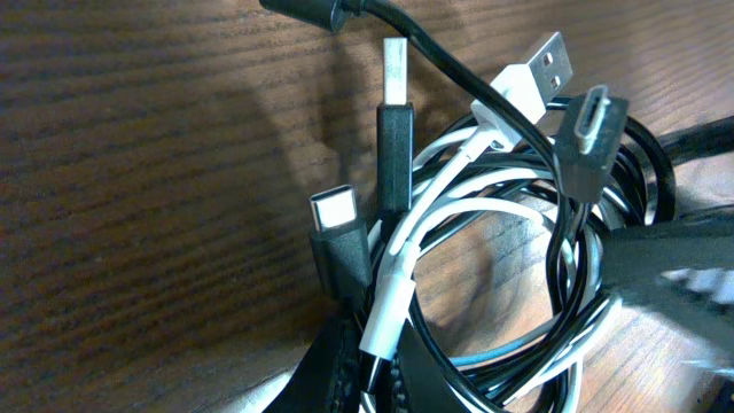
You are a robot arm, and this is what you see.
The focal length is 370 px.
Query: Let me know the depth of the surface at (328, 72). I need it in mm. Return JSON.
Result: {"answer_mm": 92}
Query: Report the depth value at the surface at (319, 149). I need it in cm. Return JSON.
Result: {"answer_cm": 9.3}
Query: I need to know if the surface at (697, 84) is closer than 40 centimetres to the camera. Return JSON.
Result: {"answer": true}
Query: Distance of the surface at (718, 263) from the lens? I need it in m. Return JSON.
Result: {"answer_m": 0.080}
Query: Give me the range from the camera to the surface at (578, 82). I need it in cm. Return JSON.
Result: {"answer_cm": 15.2}
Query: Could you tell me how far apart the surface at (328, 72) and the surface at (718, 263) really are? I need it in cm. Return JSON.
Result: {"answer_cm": 9.8}
